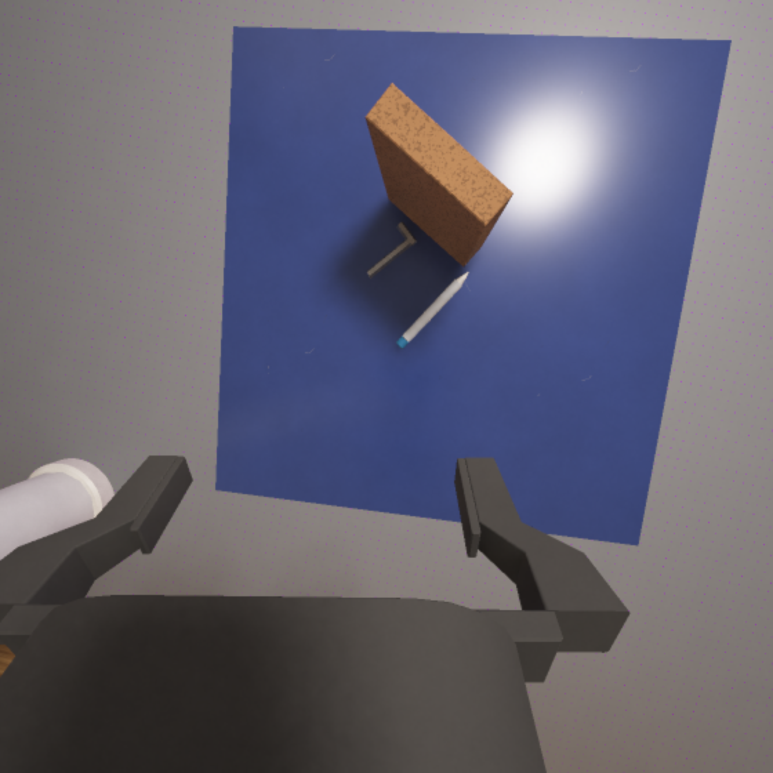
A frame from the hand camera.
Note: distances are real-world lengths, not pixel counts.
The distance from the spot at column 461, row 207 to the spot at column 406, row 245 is 5 in.
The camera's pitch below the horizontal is 81 degrees.
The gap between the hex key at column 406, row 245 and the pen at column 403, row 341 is 2 in.
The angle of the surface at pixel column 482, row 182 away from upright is 90 degrees.
